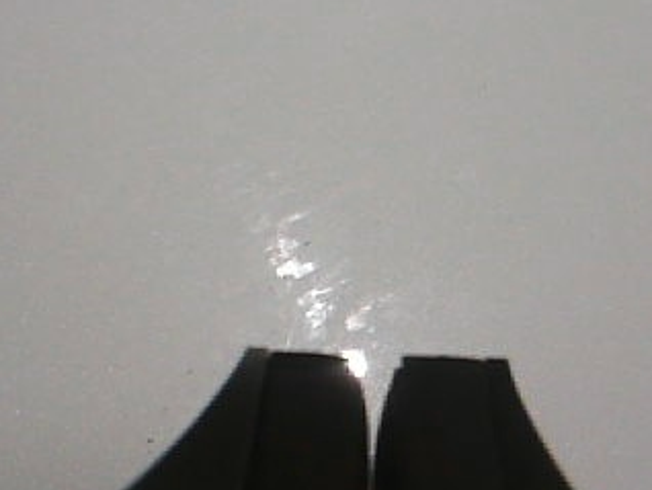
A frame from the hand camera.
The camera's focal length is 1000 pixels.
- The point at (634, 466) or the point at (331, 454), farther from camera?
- The point at (634, 466)
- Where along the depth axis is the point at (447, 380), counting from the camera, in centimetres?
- 11.1 centimetres
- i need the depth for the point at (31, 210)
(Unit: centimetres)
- 44.4 centimetres
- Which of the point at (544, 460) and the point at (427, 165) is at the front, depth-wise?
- The point at (544, 460)
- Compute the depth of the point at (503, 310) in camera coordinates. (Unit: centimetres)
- 37.9 centimetres
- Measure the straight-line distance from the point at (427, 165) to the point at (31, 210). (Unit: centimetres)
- 17.2 centimetres
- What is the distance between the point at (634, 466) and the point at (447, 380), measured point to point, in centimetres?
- 25.1 centimetres
